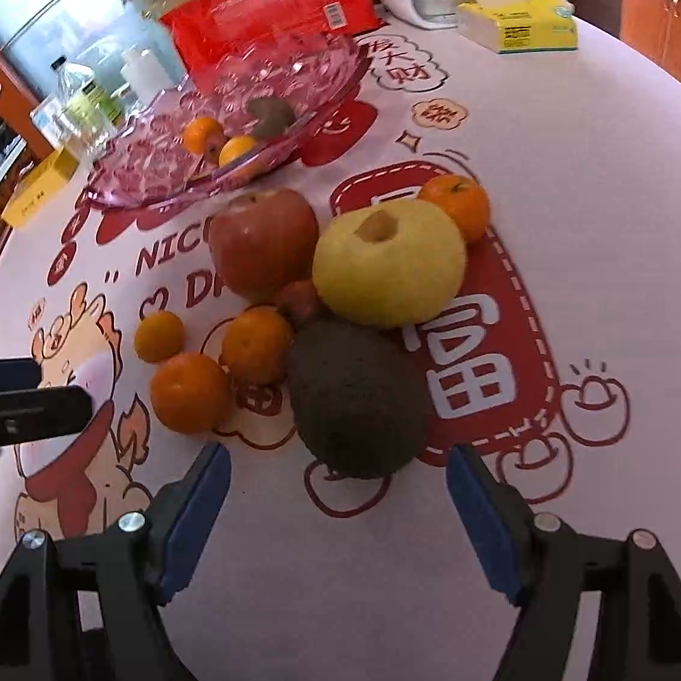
Input: Splitting the picture with one vertical line so the yellow apple at x=388, y=266 and the red apple at x=261, y=245 land on different sides, which side gets the red apple at x=261, y=245: right or left?
Output: left
Input: Would pushing the yellow apple at x=388, y=266 away from the red apple at x=261, y=245 send it rightward in this image?
Output: yes
Input: If you slide a sheet of paper down over the printed photo from its top edge, which of the yellow apple at x=388, y=266 or the dark avocado gets hidden first?
Output: the yellow apple
